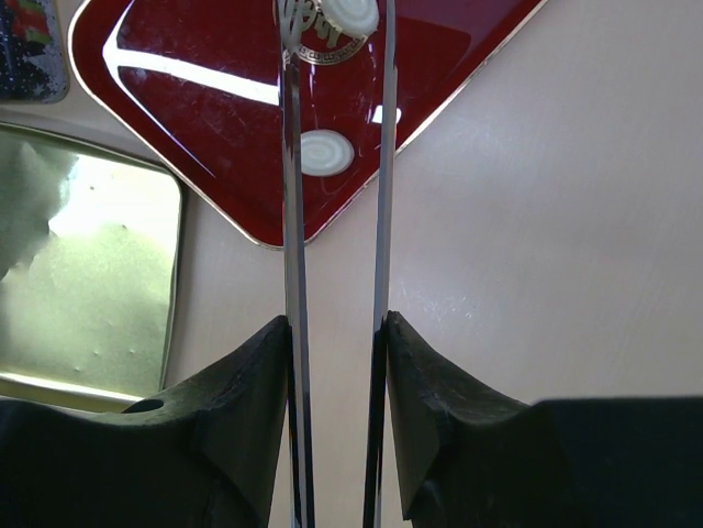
From the camera's viewpoint, the closer of the spot at [159, 374] and the red tray seen at [220, 121] is the red tray seen at [220, 121].
Between the spot at [579, 283] and the spot at [261, 466], the nearer to the camera turns out to be the spot at [261, 466].
The photo places the spot at [677, 193] at a depth of 10.5 inches.
